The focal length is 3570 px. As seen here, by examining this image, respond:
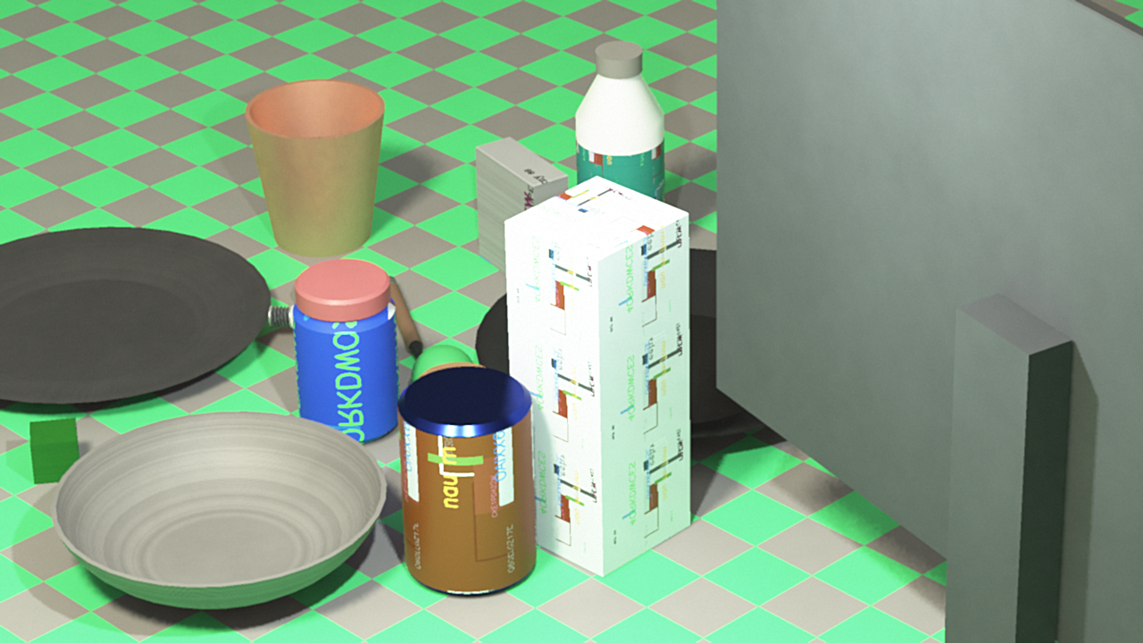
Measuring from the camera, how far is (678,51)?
2.613 m

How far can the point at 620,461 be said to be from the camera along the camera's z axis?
197.3cm

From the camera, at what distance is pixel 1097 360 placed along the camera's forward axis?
1.641 meters

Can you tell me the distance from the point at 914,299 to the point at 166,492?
0.515 metres

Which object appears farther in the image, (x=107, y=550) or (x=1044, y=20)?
(x=107, y=550)

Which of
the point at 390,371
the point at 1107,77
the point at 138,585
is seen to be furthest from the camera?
the point at 390,371

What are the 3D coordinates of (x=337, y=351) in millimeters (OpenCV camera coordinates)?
(-137, 18, 2091)

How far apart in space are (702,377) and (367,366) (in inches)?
8.55

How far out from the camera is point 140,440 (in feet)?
6.775

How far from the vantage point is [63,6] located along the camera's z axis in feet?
8.881

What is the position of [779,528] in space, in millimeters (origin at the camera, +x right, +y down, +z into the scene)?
(119, 118, 2039)

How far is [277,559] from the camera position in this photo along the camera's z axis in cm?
201.3

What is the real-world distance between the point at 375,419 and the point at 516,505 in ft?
0.602

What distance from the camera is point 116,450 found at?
205.5 cm

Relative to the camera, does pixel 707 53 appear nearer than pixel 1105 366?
No

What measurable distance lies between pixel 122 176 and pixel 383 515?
19.24 inches

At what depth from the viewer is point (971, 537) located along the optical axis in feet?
5.660
